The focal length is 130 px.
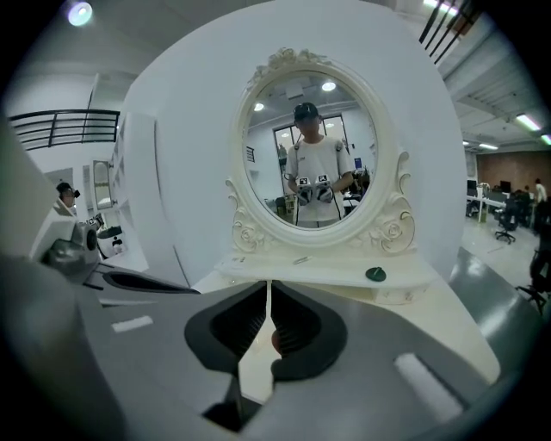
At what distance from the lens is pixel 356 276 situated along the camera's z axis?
0.300 m

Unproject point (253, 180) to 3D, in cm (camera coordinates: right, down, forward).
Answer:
(-7.3, -14.2, 48.6)

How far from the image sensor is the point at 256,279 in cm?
42.4

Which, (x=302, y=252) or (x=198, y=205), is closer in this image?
(x=302, y=252)

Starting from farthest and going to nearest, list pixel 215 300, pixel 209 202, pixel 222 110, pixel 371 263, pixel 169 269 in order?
pixel 169 269 > pixel 209 202 > pixel 222 110 > pixel 371 263 > pixel 215 300

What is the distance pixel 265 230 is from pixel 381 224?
38.2 cm

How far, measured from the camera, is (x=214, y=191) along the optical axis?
583 millimetres

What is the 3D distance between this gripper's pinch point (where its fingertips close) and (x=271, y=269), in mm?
332

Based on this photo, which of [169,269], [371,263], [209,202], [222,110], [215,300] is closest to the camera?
[215,300]

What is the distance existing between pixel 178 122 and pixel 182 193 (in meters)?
0.443

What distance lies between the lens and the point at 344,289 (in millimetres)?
364

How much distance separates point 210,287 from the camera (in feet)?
1.572

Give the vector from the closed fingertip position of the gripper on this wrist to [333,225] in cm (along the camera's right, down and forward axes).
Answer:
(20.1, -2.8, 28.4)

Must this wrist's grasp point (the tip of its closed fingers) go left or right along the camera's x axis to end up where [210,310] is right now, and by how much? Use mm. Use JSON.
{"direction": "left", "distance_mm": 23}

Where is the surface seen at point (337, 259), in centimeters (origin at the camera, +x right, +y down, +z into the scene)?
(21.8, 14.1, 39.6)

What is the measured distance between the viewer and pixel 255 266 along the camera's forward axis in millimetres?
442

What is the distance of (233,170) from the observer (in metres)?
0.465

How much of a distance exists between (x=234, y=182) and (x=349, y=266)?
490 mm

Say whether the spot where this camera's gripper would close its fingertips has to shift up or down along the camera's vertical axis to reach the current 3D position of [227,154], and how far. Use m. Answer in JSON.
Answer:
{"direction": "up", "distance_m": 0.316}

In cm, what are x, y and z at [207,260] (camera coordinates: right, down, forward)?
(-40.9, 27.0, 74.1)

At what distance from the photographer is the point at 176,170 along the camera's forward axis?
2.200ft

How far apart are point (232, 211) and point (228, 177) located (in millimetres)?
141

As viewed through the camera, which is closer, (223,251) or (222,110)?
(222,110)

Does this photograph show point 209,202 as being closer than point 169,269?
Yes

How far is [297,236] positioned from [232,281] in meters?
0.287

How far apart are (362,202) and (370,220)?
0.058 m

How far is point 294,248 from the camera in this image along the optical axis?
17.83 inches
